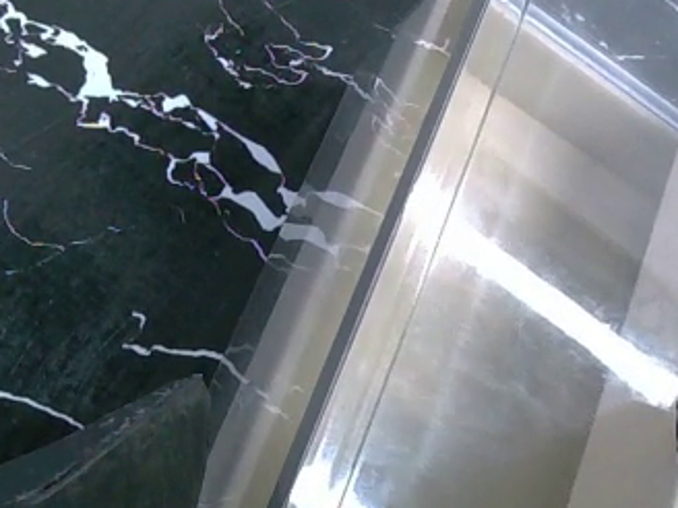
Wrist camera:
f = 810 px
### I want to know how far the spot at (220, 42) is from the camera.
I'd say 0.248 m.

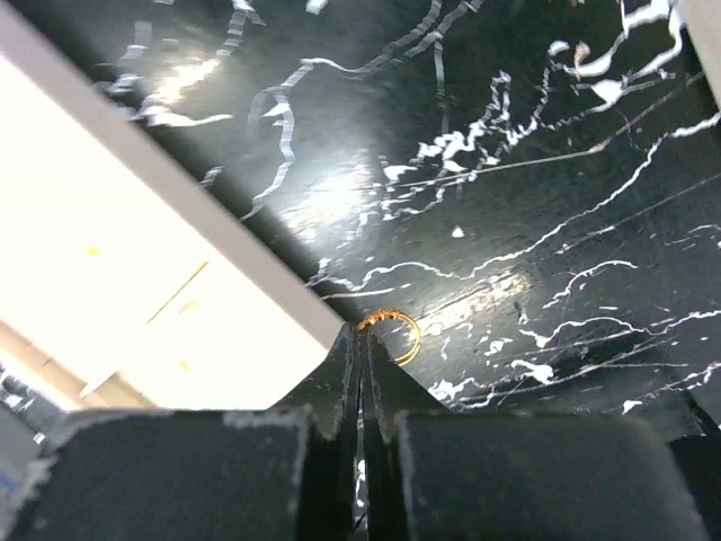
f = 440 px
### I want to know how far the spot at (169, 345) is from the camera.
I'd say 0.226 m.

